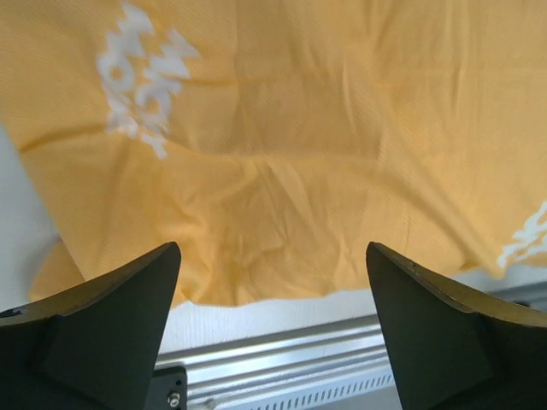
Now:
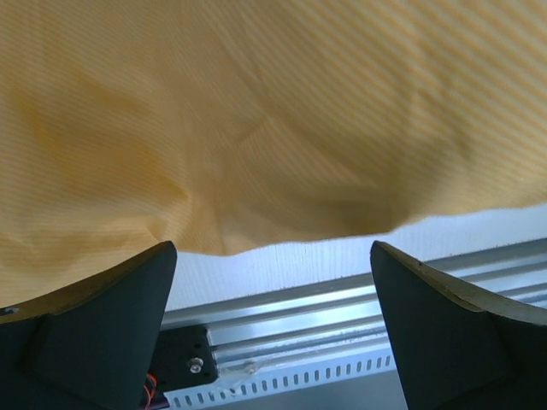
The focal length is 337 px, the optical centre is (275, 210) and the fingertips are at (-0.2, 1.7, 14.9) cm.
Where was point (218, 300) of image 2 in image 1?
[201, 344]
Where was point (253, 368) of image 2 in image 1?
[213, 404]
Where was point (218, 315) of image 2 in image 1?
[197, 358]
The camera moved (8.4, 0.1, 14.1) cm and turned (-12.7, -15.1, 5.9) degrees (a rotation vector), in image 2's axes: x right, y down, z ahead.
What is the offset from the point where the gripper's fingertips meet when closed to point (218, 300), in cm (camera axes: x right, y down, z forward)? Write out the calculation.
Match in image 1: (201, 344)
Lens distortion: small
Without the rotation = (201, 344) rotated by (12.7, 15.1, -5.9) degrees = (302, 263)
Shift in x = 302 - 218 = 84 px
Pixels from centre = 302 - 275 = 27 px
Depth = (focal length * move right - pixels from centre * move ahead) / shift = (337 * 8.4 - 27 * 14.1) / 84 = (2830.8 - 380.7) / 84 = 2450.1 / 84 = 29.2 cm
Right of the camera = (x - centre x) * depth / focal length = (218 - 275) * 29.2 / 337 = -4.9 cm
Down from the camera = (y - centre y) * depth / focal length = (300 - 210) * 29.2 / 337 = 7.8 cm
Offset = (right, down, depth) - fingertips = (-4.9, 7.8, 29.2) - (-0.2, 1.7, 14.9) = (-4.7, 6.1, 14.3) cm
Is that point where the fingertips would close? no
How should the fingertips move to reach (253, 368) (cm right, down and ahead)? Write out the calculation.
Match in image 1: (213, 404)
Lens distortion: small
Without the rotation = (213, 404) rotated by (12.7, 15.1, -5.9) degrees = (319, 314)
Shift in x = 319 - 253 = 66 px
Pixels from centre = 319 - 275 = 44 px
Depth = (focal length * move right - pixels from centre * move ahead) / shift = (337 * 8.4 - 44 * 14.1) / 66 = (2830.8 - 620.4) / 66 = 2210.4 / 66 = 33.5 cm
Right of the camera ≈ -2.2 cm
Down from the camera ≈ 15.9 cm
Offset = (right, down, depth) - fingertips = (-2.2, 15.9, 33.5) - (-0.2, 1.7, 14.9) = (-2.0, 14.2, 18.6) cm
Is that point where the fingertips would close? no
